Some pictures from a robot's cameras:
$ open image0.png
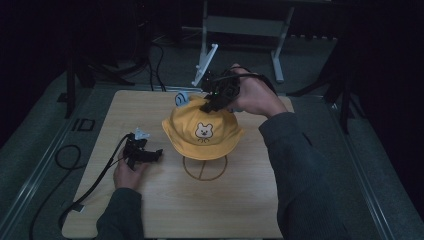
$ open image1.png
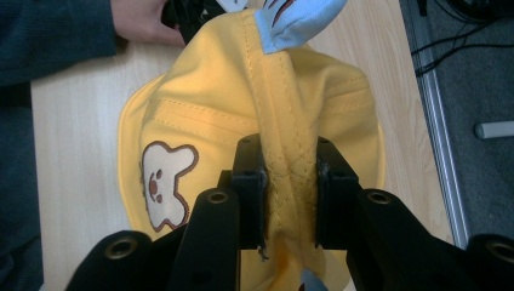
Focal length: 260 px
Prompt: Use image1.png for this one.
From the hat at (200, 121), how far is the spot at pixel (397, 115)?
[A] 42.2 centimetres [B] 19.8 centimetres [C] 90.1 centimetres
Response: [A] 42.2 centimetres

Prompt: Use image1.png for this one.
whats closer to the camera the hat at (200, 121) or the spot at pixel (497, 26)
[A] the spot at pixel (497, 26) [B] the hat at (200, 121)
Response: [B] the hat at (200, 121)

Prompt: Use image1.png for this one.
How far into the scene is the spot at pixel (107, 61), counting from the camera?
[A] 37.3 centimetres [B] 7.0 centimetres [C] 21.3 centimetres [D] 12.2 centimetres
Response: [A] 37.3 centimetres

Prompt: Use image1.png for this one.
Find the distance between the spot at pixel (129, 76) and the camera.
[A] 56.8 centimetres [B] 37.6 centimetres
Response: [B] 37.6 centimetres

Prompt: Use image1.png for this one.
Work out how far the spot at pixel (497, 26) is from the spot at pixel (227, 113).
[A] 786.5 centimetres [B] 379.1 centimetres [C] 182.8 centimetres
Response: [C] 182.8 centimetres

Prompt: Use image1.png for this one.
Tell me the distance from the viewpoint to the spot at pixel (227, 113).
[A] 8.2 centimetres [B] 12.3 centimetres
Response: [B] 12.3 centimetres

